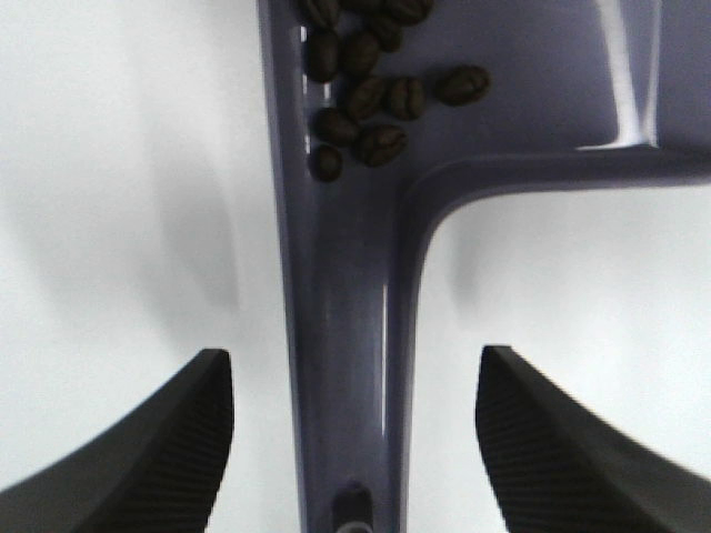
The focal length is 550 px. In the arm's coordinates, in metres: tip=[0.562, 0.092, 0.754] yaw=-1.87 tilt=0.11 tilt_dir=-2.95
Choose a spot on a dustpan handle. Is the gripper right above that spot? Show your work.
Dustpan handle: pixel (343, 366)
Spot straight below the gripper: (341, 267)
Gap right in the picture ≈ 0.001 m
Gap up in the picture ≈ -0.036 m
Picture right, in the arm's axes = (cos(yaw), sin(yaw)) = (cos(-1.87), sin(-1.87)) = (-0.295, -0.956)
Picture up, in the arm's axes = (-sin(yaw), cos(yaw)) = (0.956, -0.295)
Move = gap right × picture right + gap up × picture up = 0.001 × (-0.295, -0.956) + (-0.036) × (0.956, -0.295) = (-0.035, 0.010) m
Goal = tip + move = (0.562, 0.092) + (-0.035, 0.010) = (0.527, 0.102) m
Distance to move = √((-0.035)² + 0.010²) = 0.036 m
Lined up (within 0.02 m)? 0.036 ≥ 0.02, so no
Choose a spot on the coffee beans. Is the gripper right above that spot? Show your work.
Coffee beans: pixel (367, 94)
Spot straight below the gripper: (341, 267)
Gap right in the picture ≈ 0.006 m
Gap up in the picture ≈ 0.053 m
Picture right, in the arm's axes = (cos(yaw), sin(yaw)) = (cos(-1.87), sin(-1.87)) = (-0.295, -0.956)
Picture up, in the arm's axes = (-sin(yaw), cos(yaw)) = (0.956, -0.295)
Move = gap right × picture right + gap up × picture up = 0.006 × (-0.295, -0.956) + 0.053 × (0.956, -0.295) = (0.049, -0.021) m
Goal = tip + move = (0.562, 0.092) + (0.049, -0.021) = (0.611, 0.071) m
Distance to move = √(0.049² + (-0.021)²) = 0.053 m
Lined up (within 0.02 m)? 0.053 ≥ 0.02, so no
